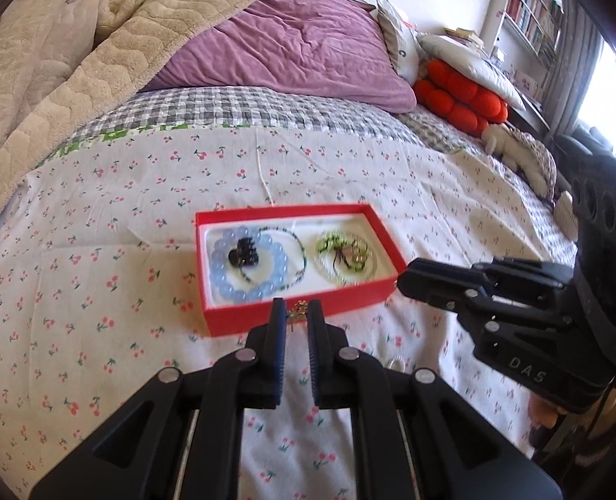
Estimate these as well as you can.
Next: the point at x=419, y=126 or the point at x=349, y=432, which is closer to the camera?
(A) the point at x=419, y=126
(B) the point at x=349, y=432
B
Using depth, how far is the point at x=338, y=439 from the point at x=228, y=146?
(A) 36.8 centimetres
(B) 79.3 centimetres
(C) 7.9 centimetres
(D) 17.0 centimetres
A
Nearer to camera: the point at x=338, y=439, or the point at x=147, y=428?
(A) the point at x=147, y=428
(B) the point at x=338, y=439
A
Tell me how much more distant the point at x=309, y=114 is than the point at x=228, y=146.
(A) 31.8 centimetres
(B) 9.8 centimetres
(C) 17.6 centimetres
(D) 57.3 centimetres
B
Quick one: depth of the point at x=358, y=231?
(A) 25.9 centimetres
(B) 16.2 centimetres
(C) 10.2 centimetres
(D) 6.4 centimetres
A
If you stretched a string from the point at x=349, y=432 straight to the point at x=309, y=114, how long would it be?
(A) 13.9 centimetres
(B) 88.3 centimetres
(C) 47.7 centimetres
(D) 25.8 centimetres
C
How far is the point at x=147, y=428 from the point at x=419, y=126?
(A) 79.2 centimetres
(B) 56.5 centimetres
A
